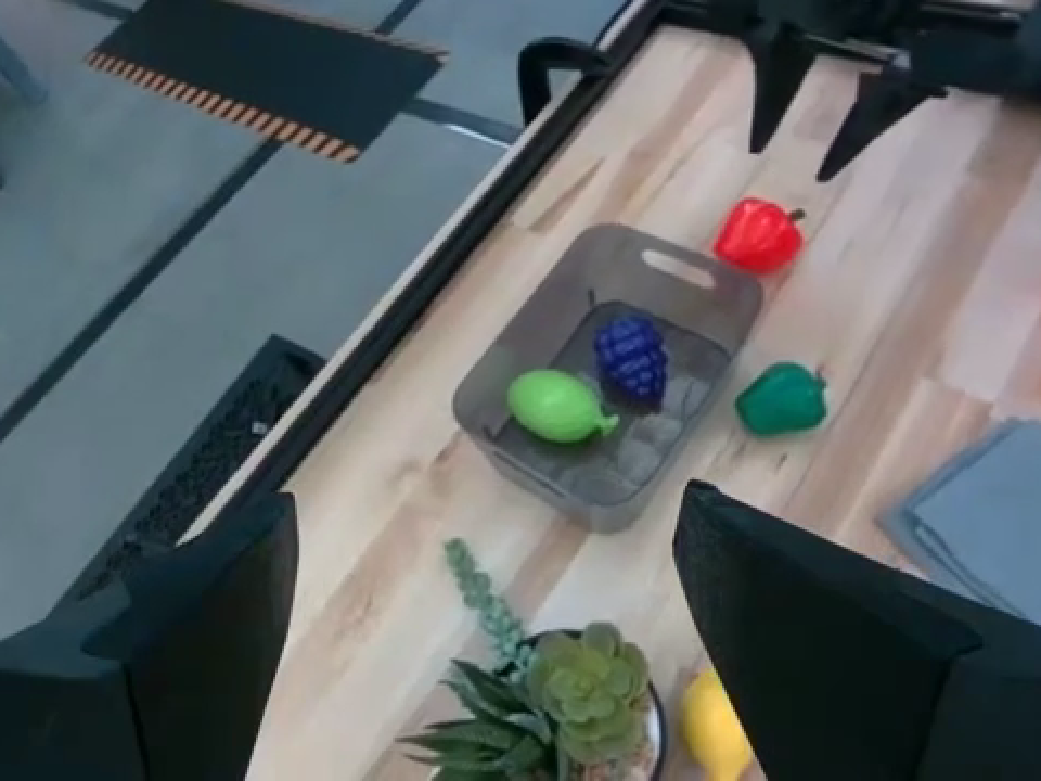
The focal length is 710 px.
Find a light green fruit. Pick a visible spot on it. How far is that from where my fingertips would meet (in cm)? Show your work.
Where the fingertips would meet: at (482, 520), depth ≈ 11.0 cm
Light green fruit: at (551, 402), depth ≈ 49.6 cm
Ahead = object depth - fingertip depth = 49.6 - 11.0 = 38.6 cm
Right of the fingertips ≈ 8.5 cm
Down from the fingertips ≈ -1.6 cm
Total distance = √(ahead² + right² + down²) = √(38.6² + 8.5² + (-1.6)²) = 39.6 cm
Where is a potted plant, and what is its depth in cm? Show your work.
Location: (562, 723)
Edge pixels: (453, 661), (660, 708)
Span in the image = √((660 - 453)² + (708 - 661)²) = 212 px
Real span ≈ 11.5 cm
Distance = focal length × real span / span in the image = 710 × 11.5 / 212 = 38.5 cm
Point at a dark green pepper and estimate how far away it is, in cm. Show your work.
Location: (784, 408)
Edge pixels: (775, 365), (786, 432)
Span in the image = √((786 - 775)² + (432 - 365)²) = 68 px
Real span ≈ 4.5 cm
Distance = focal length × real span / span in the image = 710 × 4.5 / 68 = 47.0 cm
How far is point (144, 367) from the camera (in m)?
1.875
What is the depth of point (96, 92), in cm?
264.9
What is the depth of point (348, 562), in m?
0.529
